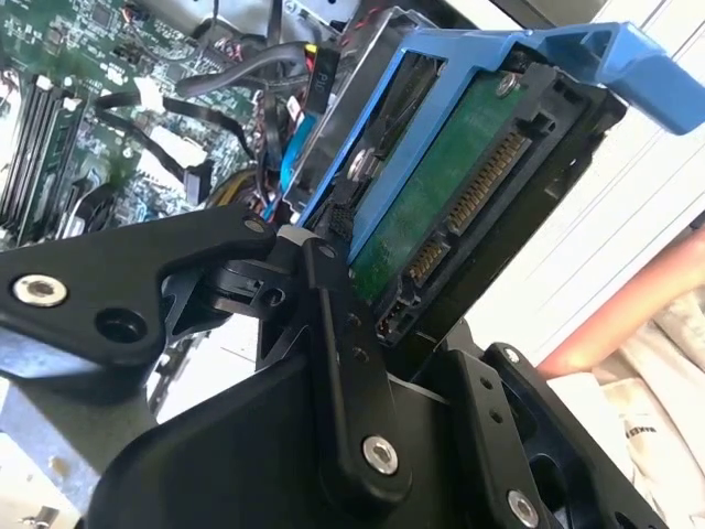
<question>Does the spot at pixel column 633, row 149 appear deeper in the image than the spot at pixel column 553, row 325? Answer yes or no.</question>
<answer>No.</answer>
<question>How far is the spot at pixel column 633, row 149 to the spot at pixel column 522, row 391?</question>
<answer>About 381 millimetres.</answer>
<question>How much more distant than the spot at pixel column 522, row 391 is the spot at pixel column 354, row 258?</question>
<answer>About 23 millimetres.</answer>
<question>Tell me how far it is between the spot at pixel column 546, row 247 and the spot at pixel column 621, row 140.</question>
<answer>About 116 millimetres.</answer>
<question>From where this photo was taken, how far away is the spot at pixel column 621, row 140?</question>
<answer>About 388 millimetres.</answer>
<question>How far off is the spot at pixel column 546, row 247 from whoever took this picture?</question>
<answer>About 439 millimetres.</answer>
